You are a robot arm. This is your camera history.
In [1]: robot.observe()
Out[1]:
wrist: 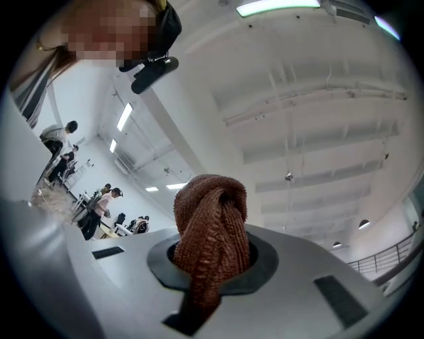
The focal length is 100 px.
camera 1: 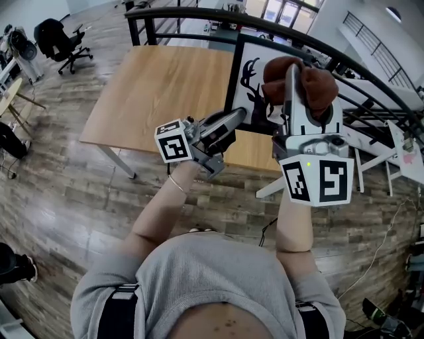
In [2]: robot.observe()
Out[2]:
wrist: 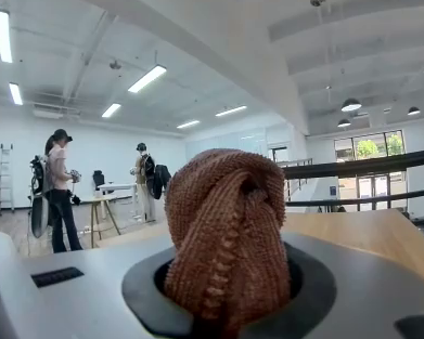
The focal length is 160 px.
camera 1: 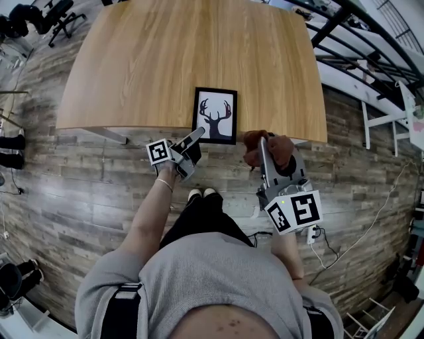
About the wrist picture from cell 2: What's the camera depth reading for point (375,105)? It's roughly 14.1 ft from the lens.
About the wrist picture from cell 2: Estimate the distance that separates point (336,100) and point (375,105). Estimated: 5.5 ft.
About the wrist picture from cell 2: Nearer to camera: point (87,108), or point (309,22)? Point (309,22) is nearer the lens.
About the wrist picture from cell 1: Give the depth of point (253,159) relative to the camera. Its depth is about 9.1 ft.
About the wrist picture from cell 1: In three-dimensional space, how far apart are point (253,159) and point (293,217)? I'd say 12.1 ft.
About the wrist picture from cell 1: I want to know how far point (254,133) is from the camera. Roughly 7.5 ft.
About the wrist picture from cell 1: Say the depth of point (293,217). It's about 12.4 ft away.
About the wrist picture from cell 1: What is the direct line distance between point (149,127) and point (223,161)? That's roughly 9.5 ft.
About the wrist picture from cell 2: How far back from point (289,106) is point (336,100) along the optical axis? It's 3.6 ft farther away.
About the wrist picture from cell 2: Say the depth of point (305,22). I'd say 7.2 ft.
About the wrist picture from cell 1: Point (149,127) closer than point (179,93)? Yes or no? No
